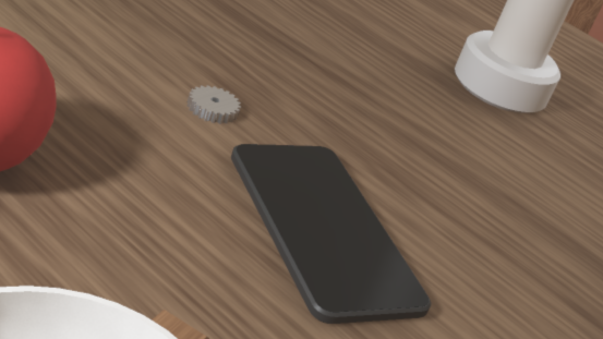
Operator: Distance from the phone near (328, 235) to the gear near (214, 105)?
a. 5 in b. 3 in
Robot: a. 5 in
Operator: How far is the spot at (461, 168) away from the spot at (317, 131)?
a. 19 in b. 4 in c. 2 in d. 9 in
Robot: b. 4 in
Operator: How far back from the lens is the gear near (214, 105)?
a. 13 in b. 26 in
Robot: b. 26 in
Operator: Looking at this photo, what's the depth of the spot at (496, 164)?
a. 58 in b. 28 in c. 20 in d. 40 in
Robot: b. 28 in
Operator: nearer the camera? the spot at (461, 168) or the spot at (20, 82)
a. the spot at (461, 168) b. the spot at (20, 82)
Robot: b. the spot at (20, 82)
